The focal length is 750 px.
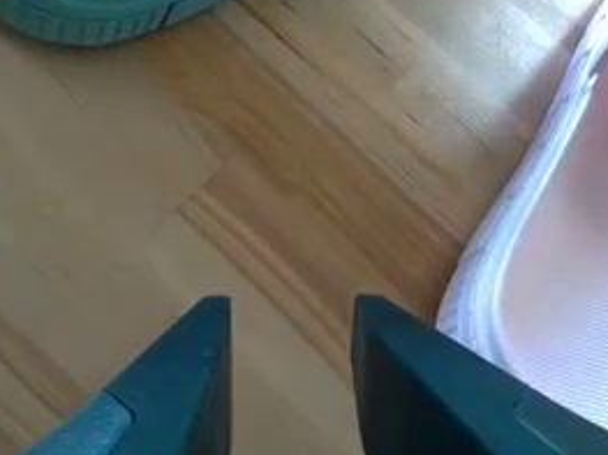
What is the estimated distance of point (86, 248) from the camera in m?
0.194

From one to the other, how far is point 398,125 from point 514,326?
0.080 m

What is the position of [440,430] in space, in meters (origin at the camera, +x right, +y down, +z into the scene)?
(0.013, 0.020, 0.075)

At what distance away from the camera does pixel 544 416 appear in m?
0.072

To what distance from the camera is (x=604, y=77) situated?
0.267 metres

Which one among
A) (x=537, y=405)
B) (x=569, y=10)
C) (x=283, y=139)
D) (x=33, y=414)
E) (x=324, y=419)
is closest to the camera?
(x=537, y=405)

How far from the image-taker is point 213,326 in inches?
3.62

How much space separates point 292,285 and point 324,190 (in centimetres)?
3.3

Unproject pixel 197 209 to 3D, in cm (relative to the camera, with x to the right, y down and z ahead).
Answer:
(-3.1, -0.5, 21.1)

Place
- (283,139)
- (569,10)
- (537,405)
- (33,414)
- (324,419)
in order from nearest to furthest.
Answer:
(537,405) → (33,414) → (324,419) → (283,139) → (569,10)

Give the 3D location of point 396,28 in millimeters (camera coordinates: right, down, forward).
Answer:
(32, -70, 267)

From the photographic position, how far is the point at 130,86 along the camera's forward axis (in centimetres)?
21.8

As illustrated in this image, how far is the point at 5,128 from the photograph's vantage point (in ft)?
0.651

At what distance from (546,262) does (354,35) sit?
99 millimetres

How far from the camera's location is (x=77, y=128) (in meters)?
0.207

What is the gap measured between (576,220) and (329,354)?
0.087 meters

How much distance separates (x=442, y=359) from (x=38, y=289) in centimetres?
13.0

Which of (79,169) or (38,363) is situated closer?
(38,363)

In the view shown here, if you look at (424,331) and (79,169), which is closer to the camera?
(424,331)

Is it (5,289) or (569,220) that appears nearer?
(5,289)

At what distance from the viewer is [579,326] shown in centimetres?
21.4

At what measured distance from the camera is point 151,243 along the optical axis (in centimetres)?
20.2

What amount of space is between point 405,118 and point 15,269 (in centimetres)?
13.4
